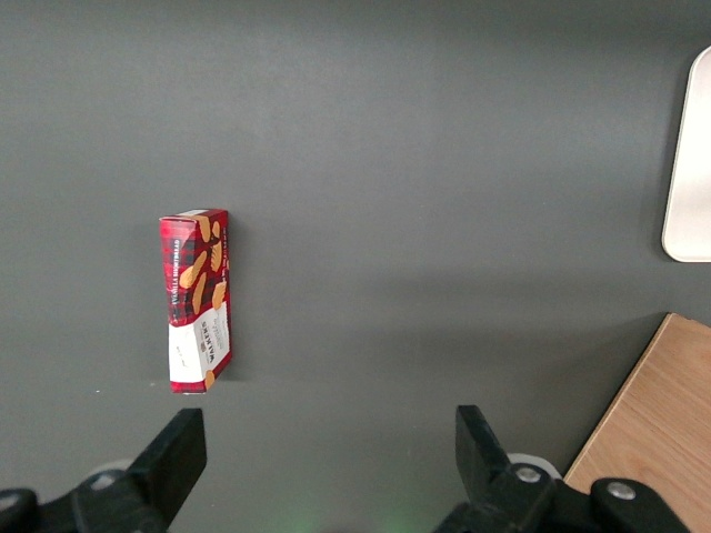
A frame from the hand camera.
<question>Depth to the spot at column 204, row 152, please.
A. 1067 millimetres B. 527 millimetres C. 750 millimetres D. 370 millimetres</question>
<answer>B. 527 millimetres</answer>
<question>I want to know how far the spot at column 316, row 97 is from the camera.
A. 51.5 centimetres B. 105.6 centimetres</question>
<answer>A. 51.5 centimetres</answer>
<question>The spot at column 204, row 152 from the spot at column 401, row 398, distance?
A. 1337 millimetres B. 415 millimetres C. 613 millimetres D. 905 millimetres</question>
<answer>B. 415 millimetres</answer>
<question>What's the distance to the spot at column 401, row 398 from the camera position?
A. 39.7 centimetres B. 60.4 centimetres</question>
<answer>B. 60.4 centimetres</answer>
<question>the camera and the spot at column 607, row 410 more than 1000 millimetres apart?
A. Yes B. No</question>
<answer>B. No</answer>
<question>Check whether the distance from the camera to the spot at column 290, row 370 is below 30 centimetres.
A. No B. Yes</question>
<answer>A. No</answer>
